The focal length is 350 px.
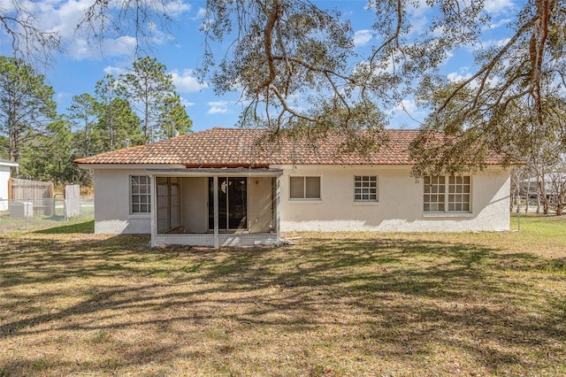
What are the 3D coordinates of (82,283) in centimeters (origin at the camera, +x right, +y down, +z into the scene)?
(-423, 201, 746)

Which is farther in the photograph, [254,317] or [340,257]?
[340,257]

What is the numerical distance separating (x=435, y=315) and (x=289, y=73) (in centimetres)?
619

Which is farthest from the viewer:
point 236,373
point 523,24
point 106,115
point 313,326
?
point 106,115

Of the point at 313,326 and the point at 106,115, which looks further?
the point at 106,115

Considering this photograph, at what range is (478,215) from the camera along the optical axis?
599 inches

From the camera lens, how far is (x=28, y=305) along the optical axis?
6078mm

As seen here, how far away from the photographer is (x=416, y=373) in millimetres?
3900

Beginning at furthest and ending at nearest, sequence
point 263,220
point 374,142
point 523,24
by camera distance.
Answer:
1. point 263,220
2. point 374,142
3. point 523,24

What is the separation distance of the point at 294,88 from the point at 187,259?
19.2 feet

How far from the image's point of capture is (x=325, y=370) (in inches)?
156

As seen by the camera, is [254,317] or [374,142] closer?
[254,317]

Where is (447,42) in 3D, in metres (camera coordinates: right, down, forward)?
(4.12, -3.66, 8.87)

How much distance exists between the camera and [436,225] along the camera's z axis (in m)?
15.2

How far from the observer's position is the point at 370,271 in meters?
8.59

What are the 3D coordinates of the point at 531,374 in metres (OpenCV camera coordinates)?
(2.73, 2.05, 3.88)

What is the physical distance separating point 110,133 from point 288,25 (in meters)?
37.5

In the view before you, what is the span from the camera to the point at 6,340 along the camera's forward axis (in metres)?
4.72

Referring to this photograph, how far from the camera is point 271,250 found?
11.3 metres

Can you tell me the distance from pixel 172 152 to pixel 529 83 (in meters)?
12.5

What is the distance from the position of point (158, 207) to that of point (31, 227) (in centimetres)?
786

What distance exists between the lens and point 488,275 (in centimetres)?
816

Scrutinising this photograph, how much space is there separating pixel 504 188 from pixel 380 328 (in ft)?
42.8
